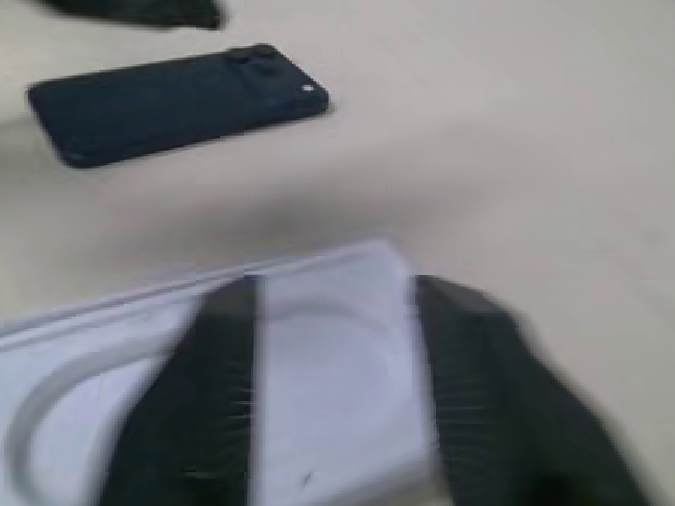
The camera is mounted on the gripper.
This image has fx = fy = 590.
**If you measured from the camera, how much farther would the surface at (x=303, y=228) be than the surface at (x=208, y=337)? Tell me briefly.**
by 0.182 m

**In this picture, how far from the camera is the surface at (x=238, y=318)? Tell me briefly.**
Estimated at 0.080 m.

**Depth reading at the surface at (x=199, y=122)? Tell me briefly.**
Estimated at 0.305 m.

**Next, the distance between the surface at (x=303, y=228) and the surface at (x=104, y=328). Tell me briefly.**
Estimated: 0.095 m.

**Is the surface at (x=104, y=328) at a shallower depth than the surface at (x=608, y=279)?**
yes

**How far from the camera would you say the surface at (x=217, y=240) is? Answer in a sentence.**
It's roughly 0.245 m from the lens.

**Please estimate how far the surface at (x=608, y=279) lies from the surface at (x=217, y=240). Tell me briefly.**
Somewhere around 0.168 m.

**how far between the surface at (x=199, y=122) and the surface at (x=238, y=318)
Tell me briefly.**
Around 0.246 m, point to point.

